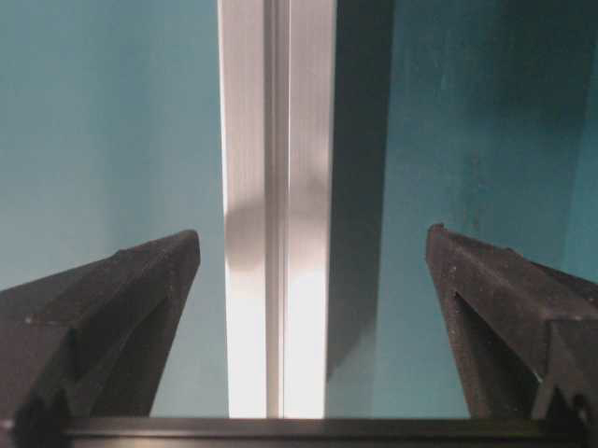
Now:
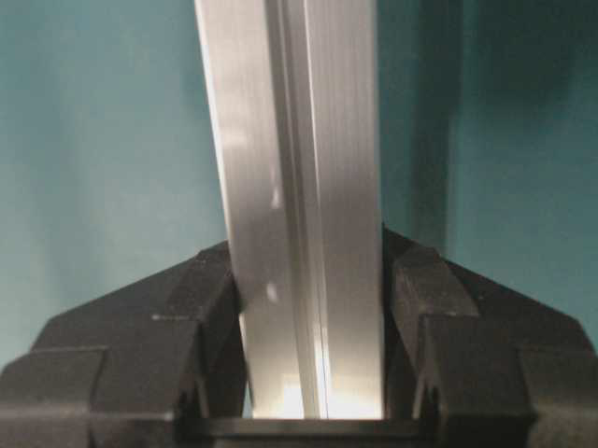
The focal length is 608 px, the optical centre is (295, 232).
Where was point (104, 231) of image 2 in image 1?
[164, 200]
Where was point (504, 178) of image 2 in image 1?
[550, 191]
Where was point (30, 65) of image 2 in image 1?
[123, 32]
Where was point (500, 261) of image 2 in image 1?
hidden
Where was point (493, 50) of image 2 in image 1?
[554, 69]
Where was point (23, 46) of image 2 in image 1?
[120, 13]
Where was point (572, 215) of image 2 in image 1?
out of view
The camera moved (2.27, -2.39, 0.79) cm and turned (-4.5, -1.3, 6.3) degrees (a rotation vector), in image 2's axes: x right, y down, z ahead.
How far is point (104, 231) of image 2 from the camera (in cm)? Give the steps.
In image 1: (164, 200)
Lens distortion: small
Without the rotation = (164, 200) rotated by (4.5, 1.3, -6.3) degrees = (172, 166)
Shift in x = 172 − 104 = 68 px
Pixels from centre = 172 − 295 = -123 px
Depth = (focal length × move right − pixels from centre × move ahead) ÷ shift = (608 × 2.27 − (-123) × 0.79) ÷ 68 = (1380.16 − (-97.17)) ÷ 68 = 1477.33 ÷ 68 = 21.7 cm
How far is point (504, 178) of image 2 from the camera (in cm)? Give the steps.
In image 1: (550, 191)
Lens distortion: small
Without the rotation = (550, 191) rotated by (4.5, 1.3, -6.3) degrees = (560, 113)
Shift in y = 113 − 178 = -65 px
Pixels from centre = 113 − 232 = -119 px
Depth = (focal length × move down − pixels from centre × move ahead) ÷ shift = (608 × (-2.39) − (-119) × 0.79) ÷ (-65) = (-1453.12 − (-94.01)) ÷ (-65) = -1359.11 ÷ (-65) = 20.9 cm
